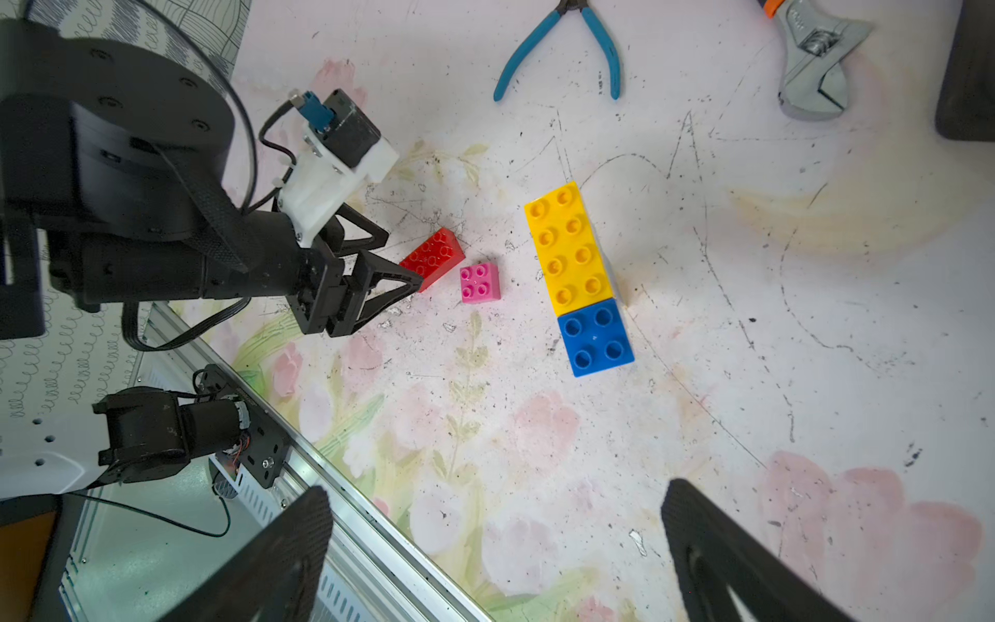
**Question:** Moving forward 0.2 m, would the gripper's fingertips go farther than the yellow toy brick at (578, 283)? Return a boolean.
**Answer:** True

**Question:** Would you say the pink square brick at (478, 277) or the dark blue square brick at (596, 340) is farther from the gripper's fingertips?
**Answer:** The pink square brick.

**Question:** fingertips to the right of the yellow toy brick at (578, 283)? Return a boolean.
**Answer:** False

